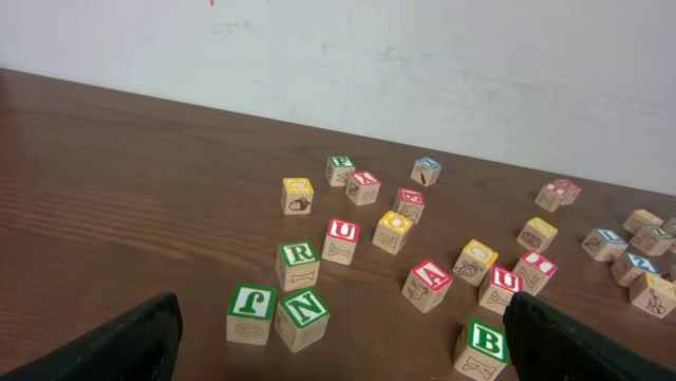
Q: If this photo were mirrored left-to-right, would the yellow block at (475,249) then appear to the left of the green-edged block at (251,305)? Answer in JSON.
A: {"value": "yes"}
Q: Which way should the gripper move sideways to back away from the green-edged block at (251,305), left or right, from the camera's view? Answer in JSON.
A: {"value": "right"}
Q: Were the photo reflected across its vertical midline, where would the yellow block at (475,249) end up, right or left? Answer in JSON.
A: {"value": "left"}
